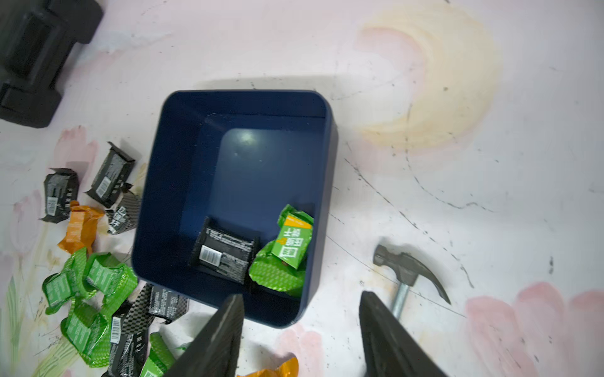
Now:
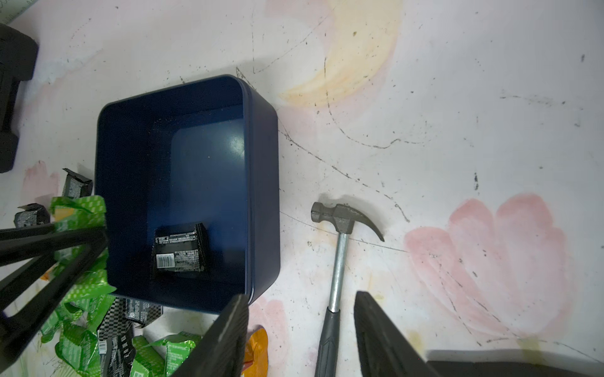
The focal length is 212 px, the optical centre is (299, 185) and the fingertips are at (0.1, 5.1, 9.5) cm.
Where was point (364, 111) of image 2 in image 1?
[443, 166]
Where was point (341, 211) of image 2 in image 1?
[407, 261]
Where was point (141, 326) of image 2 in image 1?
[166, 322]
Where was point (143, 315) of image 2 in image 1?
[170, 310]
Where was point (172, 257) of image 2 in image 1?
[218, 256]
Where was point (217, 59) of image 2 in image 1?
[294, 75]
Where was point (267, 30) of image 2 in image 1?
[353, 62]
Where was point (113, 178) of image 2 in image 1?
[164, 164]
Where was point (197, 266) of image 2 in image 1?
[242, 278]
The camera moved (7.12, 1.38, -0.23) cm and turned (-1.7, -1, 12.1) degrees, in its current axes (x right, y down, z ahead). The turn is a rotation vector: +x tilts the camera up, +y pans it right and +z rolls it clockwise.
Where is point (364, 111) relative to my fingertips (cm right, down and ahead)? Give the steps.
Same point in image 1: (443, 166)
Lens distortion: small
With the camera's turn undone = (443, 166) rotated by (1.7, 1, -12.1) degrees = (441, 129)
Shift in x = 441 − 364 = 77 px
Pixels from centre = 441 − 299 = 142 px
Depth = (focal length × move right − pixels from centre × move ahead) / shift = (212 × 7.12 − 142 × (-0.23)) / 77 = (1509.44 − (-32.66)) / 77 = 1542.1 / 77 = 20.0 cm
Right of the camera ≈ 6.2 cm
Down from the camera ≈ -6.5 cm
From the fingertips = (right, down, depth) − fingertips = (6.2, -6.5, 20.0) − (0.1, 5.1, 9.5) = (6.1, -11.6, 10.5) cm
Would closing now pinch that exact spot? no
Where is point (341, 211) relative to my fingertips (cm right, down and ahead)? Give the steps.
Same point in image 1: (407, 261)
Lens distortion: small
With the camera's turn undone = (407, 261) rotated by (1.7, 1, -12.1) degrees = (424, 230)
Shift in x = 424 − 341 = 83 px
Pixels from centre = 424 − 299 = 125 px
Depth = (focal length × move right − pixels from centre × move ahead) / shift = (212 × 7.12 − 125 × (-0.23)) / 83 = (1509.44 − (-28.75)) / 83 = 1538.19 / 83 = 18.5 cm
Right of the camera ≈ 3.7 cm
Down from the camera ≈ 2.1 cm
From the fingertips = (right, down, depth) − fingertips = (3.7, 2.1, 18.5) − (0.1, 5.1, 9.5) = (3.6, -3.0, 9.0) cm
Would closing now pinch that exact spot? no
